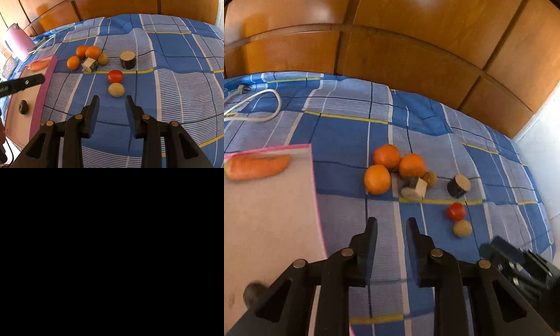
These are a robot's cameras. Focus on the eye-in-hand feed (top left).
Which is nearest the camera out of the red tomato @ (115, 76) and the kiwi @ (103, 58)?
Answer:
The red tomato
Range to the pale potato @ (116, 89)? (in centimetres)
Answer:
16.7 cm
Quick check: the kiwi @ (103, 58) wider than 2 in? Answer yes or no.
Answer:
No
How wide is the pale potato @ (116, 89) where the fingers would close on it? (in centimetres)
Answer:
3.0 cm
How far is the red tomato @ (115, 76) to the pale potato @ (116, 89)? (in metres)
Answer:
0.028 m
